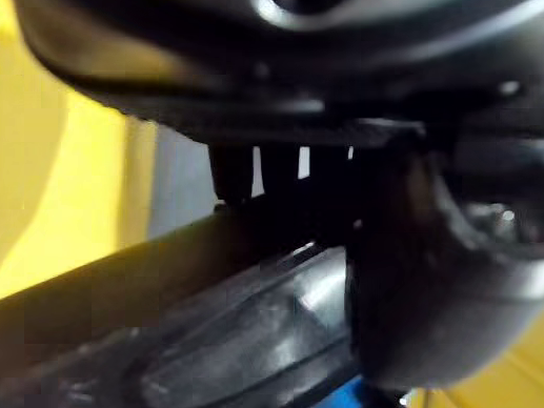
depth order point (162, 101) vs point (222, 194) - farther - Point (222, 194)
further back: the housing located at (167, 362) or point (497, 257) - The housing located at (167, 362)
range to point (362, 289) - 7 cm
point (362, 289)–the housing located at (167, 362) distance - 5 cm
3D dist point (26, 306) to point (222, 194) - 6 cm
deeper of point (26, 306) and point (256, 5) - Point (26, 306)
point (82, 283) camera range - 8 cm
